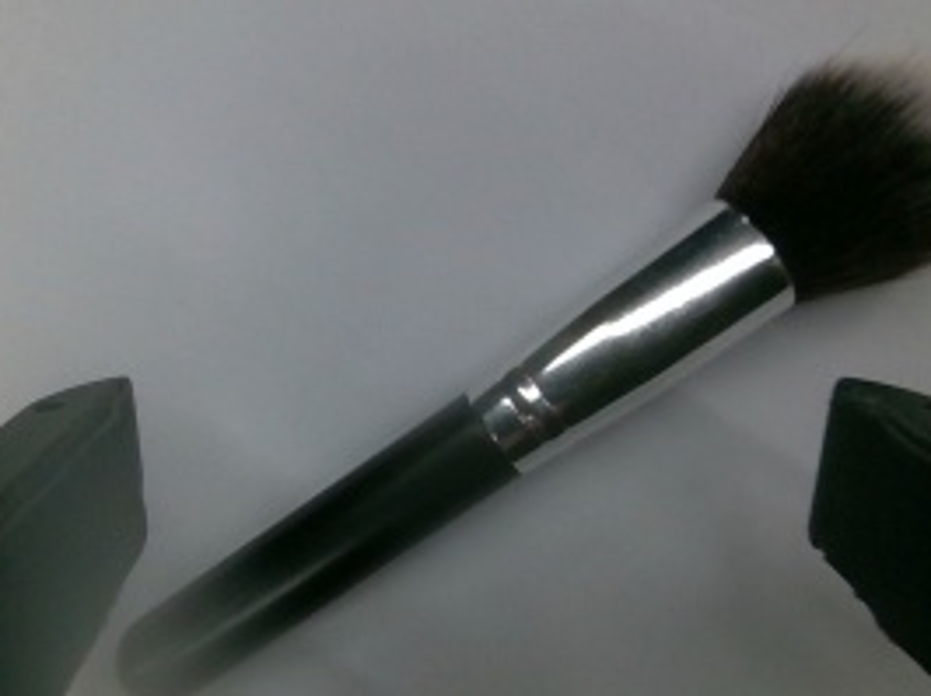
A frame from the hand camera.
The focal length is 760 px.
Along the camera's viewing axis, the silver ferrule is 4.5 in out.
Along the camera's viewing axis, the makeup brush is 4.2 in out.
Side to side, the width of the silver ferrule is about 0.7 in.
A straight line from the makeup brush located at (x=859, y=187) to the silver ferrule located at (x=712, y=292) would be 1.0 in long.
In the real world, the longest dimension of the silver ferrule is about 2.0 in.
